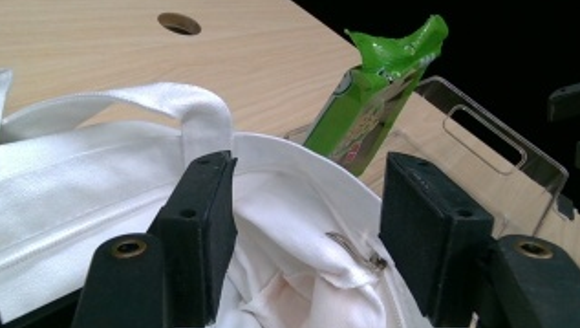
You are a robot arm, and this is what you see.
1. From the camera's viewpoint, is the point at (504,305) closer in than the point at (108,145)?
(A) No
(B) Yes
B
2. For my depth test, please say which of the point at (401,121) and the point at (160,290) is the farther object.
(A) the point at (401,121)
(B) the point at (160,290)
A
3. What's the as-the-crow-flies distance from the point at (290,147) to the point at (246,248)?
(A) 72 millimeters
(B) 33 millimeters
A
4. Let me know the depth of the point at (290,147).
(A) 129 millimeters
(B) 280 millimeters
(C) 190 millimeters
(D) 413 millimeters
C
